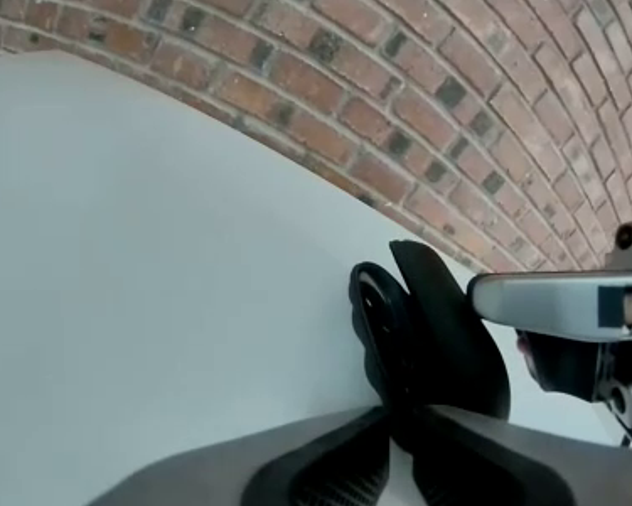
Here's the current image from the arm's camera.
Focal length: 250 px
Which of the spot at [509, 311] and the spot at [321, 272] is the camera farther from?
spot at [321, 272]
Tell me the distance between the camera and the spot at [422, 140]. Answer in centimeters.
38.7
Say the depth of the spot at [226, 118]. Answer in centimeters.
39.6
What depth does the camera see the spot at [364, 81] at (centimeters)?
35.0
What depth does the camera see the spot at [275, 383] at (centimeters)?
13.9
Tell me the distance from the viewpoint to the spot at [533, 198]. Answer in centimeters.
40.7
